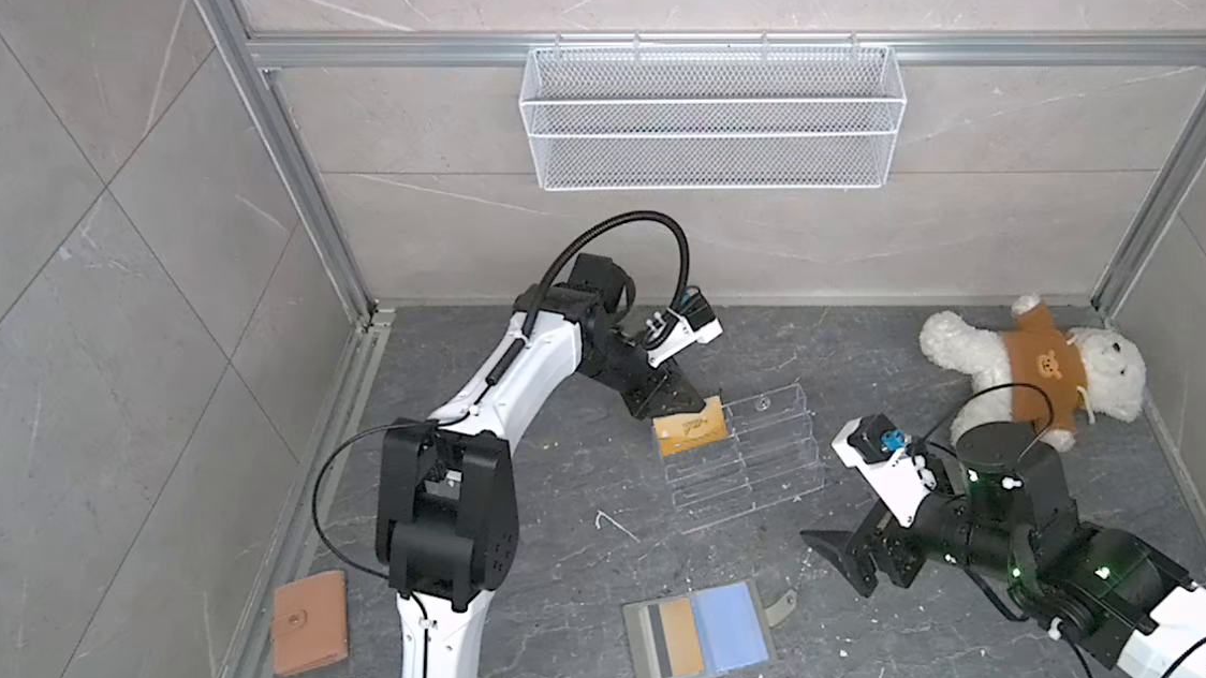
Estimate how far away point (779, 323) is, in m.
1.212
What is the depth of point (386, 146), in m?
1.055
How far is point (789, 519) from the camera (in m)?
0.995
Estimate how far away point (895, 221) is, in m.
1.158
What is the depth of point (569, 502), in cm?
101.1
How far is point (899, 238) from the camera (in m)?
1.183
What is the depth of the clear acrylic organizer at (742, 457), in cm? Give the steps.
Endpoints: (724, 407), (759, 507)
Physical size: about 13.8 cm
Apparent size = sqrt((759 - 724)^2 + (507 - 407)^2) = 106 px
Focal length: about 780 px
Depth = focal length * physical size / apparent size = 780 * 13.8 / 106 = 101.5 cm
